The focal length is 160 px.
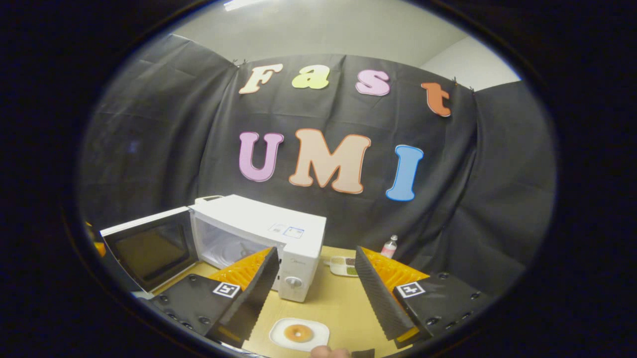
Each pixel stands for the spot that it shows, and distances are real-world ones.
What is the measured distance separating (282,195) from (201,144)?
659 mm

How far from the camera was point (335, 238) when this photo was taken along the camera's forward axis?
0.805 metres

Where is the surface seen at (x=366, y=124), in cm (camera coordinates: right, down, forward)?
(24.2, -33.9, 74.8)

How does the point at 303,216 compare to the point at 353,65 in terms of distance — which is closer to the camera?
the point at 303,216

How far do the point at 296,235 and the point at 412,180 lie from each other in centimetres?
63.9

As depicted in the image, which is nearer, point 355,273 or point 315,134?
point 355,273

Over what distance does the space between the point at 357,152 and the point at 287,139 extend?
1.217 feet

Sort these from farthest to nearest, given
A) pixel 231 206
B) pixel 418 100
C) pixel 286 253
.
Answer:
pixel 418 100
pixel 231 206
pixel 286 253

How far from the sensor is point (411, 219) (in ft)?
2.363

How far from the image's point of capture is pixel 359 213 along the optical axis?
2.550ft

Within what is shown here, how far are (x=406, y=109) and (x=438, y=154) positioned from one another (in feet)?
1.079

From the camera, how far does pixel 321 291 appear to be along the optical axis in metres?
0.449

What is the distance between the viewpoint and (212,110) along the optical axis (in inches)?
30.01

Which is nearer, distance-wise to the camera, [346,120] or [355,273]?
[355,273]

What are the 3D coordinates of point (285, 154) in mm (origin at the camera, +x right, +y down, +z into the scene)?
(-174, -164, 814)

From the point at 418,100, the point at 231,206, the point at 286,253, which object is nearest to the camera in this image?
the point at 286,253

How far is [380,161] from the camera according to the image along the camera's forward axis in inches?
29.30

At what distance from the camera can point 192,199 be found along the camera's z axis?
32.14 inches

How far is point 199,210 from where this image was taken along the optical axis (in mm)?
394

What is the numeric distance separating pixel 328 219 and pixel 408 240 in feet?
1.601

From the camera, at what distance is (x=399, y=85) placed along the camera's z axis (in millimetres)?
697

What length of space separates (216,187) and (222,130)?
1.322 ft

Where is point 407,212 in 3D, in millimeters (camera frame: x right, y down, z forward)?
(464, 176, 729)
